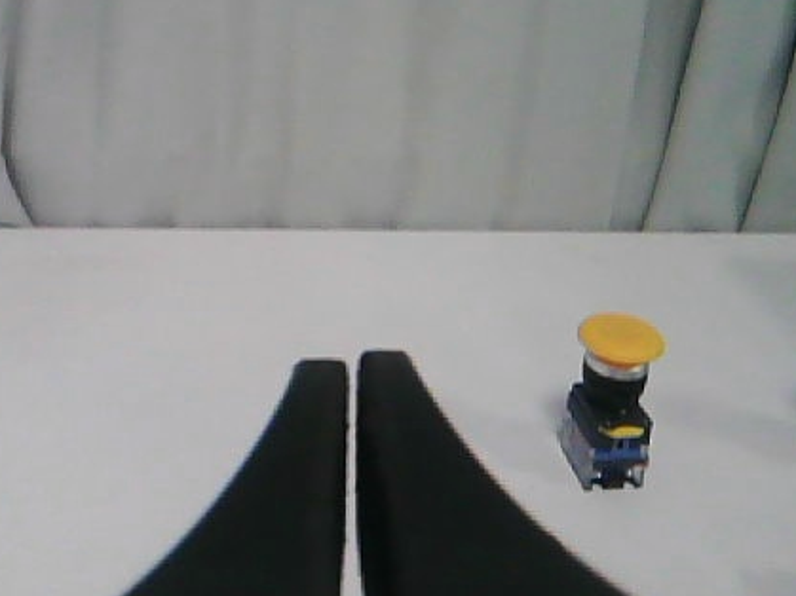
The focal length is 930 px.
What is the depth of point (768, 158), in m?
0.697
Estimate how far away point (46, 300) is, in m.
0.582
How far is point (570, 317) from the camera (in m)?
0.594
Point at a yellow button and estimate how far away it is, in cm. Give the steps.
Position in the image: (622, 338)
Endpoints: (580, 339), (662, 339)
Apparent size = 662 - 580 = 82 px
Physical size ≈ 3.8 cm
Distance = focal length * physical size / apparent size = 930 * 3.8 / 82 = 43.1 cm
